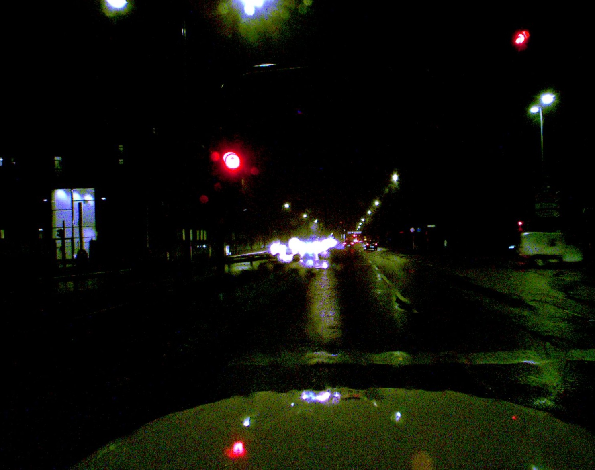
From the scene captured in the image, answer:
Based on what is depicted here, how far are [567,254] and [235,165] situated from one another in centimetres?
1715

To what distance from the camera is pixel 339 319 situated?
7.59 m

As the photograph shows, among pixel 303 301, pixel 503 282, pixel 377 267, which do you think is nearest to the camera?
pixel 303 301

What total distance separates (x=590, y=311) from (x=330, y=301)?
5834 mm

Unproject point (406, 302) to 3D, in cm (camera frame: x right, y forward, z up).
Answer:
(275, 941, -166)

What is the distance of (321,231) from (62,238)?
75.4 feet

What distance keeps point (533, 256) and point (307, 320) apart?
15.5m

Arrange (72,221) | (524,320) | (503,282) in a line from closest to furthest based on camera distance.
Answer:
(524,320) → (503,282) → (72,221)

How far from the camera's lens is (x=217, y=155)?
9.13m

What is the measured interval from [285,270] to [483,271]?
28.7 feet

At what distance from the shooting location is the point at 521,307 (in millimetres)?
8032

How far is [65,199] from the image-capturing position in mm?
30386

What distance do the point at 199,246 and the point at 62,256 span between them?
34.8 meters

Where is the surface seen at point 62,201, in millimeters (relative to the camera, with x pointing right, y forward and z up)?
(-16516, 30343, 2312)

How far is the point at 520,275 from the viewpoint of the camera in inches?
572

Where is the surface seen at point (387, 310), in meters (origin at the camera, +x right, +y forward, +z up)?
(2.03, 8.41, -1.64)

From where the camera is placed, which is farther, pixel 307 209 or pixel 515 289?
pixel 307 209

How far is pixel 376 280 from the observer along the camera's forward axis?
14662 millimetres

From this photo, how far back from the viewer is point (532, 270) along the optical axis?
16.2 metres

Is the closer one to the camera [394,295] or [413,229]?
[394,295]

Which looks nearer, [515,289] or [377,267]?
[515,289]

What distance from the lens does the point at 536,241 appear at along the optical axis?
58.9ft

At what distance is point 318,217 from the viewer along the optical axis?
138 feet
